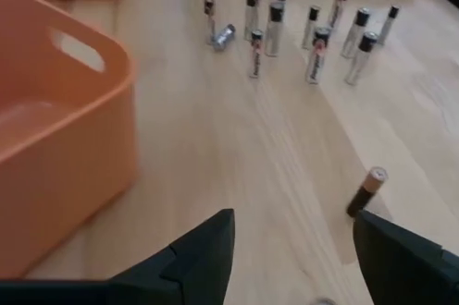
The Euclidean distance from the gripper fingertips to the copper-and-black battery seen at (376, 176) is 80 millimeters.
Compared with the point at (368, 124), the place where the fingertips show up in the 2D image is lower.
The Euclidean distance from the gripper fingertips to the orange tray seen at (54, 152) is 99 millimeters.
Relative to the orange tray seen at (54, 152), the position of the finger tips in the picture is lower.
